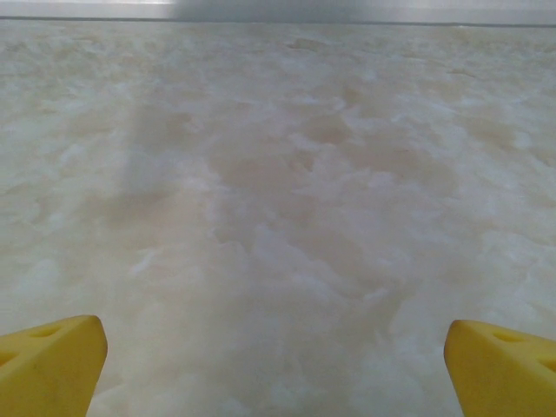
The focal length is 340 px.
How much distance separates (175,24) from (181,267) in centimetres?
30.4

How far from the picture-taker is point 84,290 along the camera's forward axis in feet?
0.531

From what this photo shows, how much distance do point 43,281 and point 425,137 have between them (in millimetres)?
262

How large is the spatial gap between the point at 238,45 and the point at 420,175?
0.736 feet

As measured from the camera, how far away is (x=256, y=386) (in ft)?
0.459

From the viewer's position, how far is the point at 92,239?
181 millimetres

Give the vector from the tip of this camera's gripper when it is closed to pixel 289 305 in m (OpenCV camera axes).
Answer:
(0.008, 0.011, 0.070)

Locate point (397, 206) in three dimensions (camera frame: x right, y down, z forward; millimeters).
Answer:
(77, -3, 210)

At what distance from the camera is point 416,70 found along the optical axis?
32.9cm

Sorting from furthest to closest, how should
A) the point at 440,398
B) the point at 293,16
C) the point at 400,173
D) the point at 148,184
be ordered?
the point at 293,16
the point at 400,173
the point at 148,184
the point at 440,398

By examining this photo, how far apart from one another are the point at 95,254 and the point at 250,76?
204 mm

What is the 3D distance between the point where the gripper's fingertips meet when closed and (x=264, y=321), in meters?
0.066

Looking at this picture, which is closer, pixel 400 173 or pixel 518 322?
pixel 518 322

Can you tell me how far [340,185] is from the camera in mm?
220

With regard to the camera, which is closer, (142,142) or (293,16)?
(142,142)

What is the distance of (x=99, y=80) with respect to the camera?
0.934 ft

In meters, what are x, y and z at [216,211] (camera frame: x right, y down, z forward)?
(-0.032, 0.000, 0.199)

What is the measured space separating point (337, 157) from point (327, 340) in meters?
0.128

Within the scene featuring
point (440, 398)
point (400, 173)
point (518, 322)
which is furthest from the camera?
point (400, 173)

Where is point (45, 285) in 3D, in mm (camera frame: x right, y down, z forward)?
(-109, 36, 162)

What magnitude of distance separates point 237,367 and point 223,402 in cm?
1.4

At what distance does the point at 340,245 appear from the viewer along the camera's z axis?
0.189 metres

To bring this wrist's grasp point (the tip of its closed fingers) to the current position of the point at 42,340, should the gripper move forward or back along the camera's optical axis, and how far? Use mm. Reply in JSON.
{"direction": "back", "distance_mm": 18}

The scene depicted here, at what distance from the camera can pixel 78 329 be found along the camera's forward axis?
0.275 ft

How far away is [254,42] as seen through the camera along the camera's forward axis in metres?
0.349

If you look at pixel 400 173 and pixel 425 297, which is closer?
pixel 425 297

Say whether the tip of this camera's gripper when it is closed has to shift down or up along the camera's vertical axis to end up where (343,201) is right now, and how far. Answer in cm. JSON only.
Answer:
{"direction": "up", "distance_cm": 4.1}
